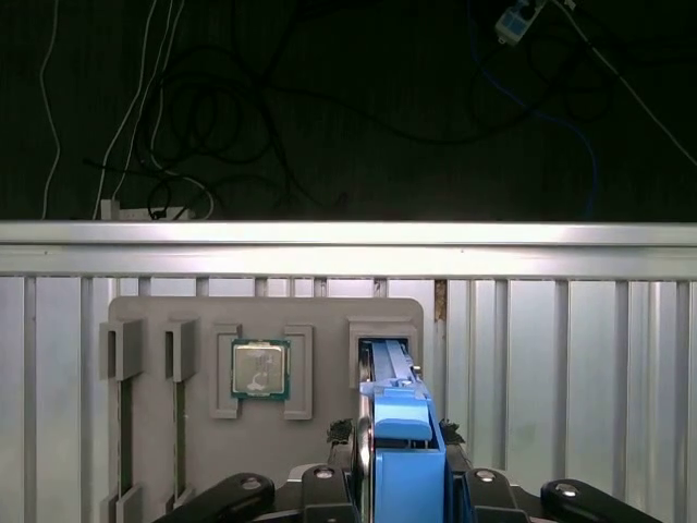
[request] depth of the chip at (259, 369)
[reply] Close to 26.9 centimetres.
[request] depth of the disk at (365, 463)
[reply] Close to 13.1 centimetres.
[request] depth of the point at (23, 160)
[reply] Close to 115.9 centimetres.
[request] depth of the point at (219, 432)
[reply] Close to 28.2 centimetres.
[request] depth of the point at (657, 104)
[reply] Close to 110.8 centimetres.
[request] depth of the point at (620, 122)
[reply] Close to 111.0 centimetres.
